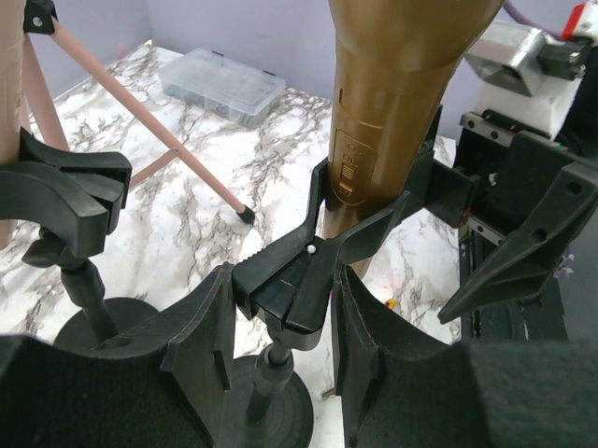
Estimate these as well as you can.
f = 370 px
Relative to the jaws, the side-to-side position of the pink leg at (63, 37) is 18.3 cm to the left.
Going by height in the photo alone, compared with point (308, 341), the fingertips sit higher.
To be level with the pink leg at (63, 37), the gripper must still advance 21.9 cm.
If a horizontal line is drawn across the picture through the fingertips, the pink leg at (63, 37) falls above it.
